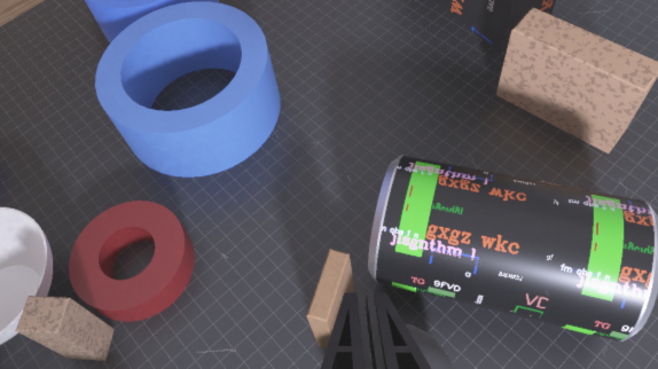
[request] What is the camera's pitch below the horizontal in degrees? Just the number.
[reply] 59
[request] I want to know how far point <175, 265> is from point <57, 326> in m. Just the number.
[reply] 0.066
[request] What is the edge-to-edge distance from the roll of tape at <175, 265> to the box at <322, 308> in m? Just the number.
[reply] 0.082
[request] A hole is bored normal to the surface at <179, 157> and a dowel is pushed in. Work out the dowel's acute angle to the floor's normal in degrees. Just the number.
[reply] 90
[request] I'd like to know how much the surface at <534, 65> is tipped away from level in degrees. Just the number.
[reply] 90
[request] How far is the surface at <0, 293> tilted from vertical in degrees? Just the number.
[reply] 90
